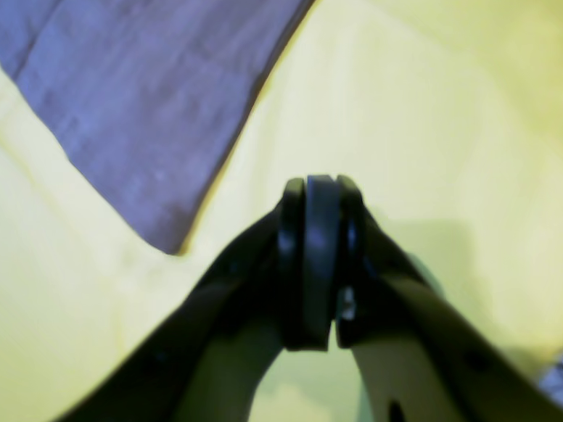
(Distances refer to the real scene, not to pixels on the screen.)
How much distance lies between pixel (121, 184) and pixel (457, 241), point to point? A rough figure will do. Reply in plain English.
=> They're about 20 cm apart.
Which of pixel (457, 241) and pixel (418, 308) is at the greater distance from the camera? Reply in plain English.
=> pixel (457, 241)
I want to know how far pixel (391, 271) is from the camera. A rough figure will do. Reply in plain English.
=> The camera is 8 cm from pixel (391, 271).
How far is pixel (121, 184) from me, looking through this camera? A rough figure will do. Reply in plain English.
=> The depth is 26 cm.
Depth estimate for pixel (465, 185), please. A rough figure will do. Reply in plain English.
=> Its depth is about 17 cm.
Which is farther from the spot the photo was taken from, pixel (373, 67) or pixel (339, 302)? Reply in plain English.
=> Pixel (373, 67) is deeper.
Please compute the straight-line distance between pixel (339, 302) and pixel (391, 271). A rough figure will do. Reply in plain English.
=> Around 2 cm, point to point.
